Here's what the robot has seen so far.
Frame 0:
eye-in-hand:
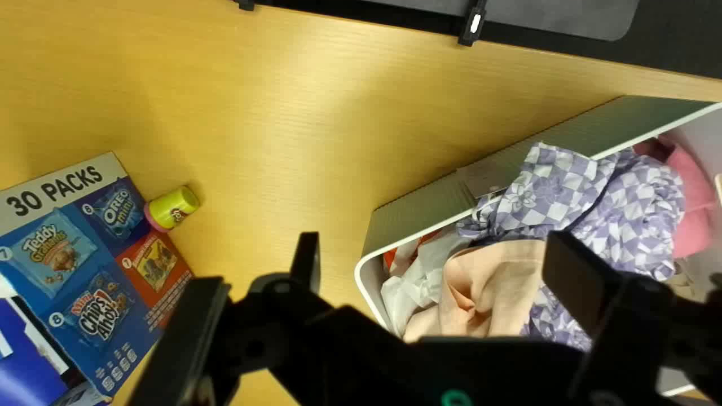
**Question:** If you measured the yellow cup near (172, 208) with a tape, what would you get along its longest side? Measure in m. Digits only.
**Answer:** 0.073

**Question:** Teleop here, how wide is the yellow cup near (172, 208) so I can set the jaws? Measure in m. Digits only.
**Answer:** 0.045

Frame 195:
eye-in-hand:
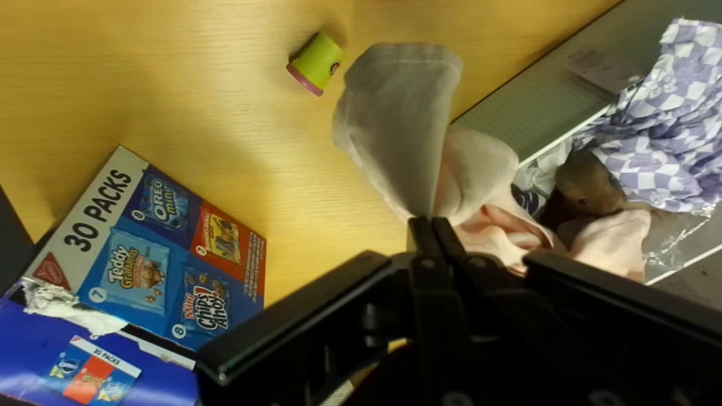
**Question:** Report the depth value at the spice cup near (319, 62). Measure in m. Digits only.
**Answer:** 0.449

